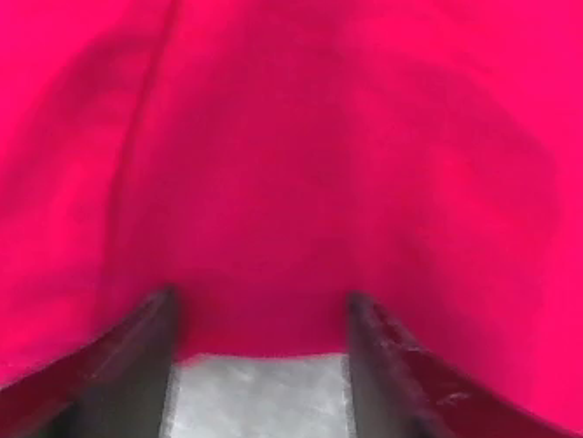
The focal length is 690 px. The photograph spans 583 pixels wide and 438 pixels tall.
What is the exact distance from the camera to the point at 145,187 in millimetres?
140

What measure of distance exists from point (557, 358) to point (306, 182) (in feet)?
0.240

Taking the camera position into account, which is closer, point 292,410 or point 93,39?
point 93,39

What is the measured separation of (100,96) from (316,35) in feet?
0.142

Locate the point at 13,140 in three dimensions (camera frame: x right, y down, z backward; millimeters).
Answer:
(-54, -15, -132)

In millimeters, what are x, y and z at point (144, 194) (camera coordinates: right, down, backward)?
(-30, -5, -141)

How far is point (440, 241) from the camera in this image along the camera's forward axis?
15.0 cm

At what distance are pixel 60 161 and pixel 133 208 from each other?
17mm

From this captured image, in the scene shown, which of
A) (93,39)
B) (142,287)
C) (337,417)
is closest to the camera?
(93,39)

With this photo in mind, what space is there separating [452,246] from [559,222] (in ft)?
0.077

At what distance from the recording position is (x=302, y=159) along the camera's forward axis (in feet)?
0.463

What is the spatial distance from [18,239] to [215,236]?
41 mm

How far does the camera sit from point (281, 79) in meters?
0.134

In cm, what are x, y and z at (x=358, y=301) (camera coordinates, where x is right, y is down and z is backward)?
(1.3, 1.6, -13.5)

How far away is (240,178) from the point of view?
0.464 feet

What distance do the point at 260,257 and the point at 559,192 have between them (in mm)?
65

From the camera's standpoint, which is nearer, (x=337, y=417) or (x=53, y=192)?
(x=53, y=192)

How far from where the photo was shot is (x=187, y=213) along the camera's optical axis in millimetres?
143

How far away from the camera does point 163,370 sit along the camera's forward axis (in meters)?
0.125

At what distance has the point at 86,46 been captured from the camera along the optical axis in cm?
12.6

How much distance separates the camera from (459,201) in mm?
147

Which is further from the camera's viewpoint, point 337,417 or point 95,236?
point 337,417

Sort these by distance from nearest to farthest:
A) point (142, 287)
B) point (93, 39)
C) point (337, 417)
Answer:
point (93, 39) → point (142, 287) → point (337, 417)
